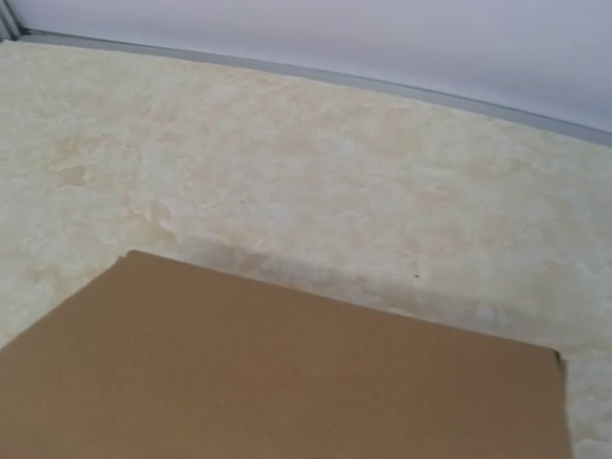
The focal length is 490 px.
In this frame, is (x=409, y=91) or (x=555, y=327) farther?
(x=409, y=91)

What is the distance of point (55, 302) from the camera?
35.0 cm

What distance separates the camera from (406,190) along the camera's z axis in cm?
38.3

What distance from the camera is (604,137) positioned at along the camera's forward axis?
0.404 m

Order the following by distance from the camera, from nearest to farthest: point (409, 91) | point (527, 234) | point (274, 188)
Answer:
point (527, 234) → point (274, 188) → point (409, 91)

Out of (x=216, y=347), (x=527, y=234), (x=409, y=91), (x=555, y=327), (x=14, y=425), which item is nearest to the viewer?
(x=14, y=425)

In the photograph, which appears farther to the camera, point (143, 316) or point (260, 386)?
point (143, 316)

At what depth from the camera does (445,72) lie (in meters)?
0.455

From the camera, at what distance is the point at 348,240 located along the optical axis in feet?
1.179

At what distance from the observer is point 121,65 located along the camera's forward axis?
53.9 cm

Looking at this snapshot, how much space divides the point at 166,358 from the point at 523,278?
9.57 inches

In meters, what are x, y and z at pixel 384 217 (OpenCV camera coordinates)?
(0.064, -0.009, 0.369)

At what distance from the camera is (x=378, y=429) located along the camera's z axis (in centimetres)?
19.8

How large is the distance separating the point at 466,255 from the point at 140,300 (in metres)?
0.224

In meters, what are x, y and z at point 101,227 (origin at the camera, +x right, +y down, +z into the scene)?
(-0.167, -0.002, 0.391)

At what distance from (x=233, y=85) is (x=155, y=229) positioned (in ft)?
0.615

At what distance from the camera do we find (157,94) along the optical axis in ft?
1.621

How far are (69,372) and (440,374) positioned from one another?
18.1 cm

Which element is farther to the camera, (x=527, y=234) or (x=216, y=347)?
(x=527, y=234)

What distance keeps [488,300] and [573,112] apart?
232mm

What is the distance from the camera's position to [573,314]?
0.998 feet

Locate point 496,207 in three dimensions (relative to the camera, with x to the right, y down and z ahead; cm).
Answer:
(15.2, -1.8, 36.4)

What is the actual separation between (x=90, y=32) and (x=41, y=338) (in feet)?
1.721
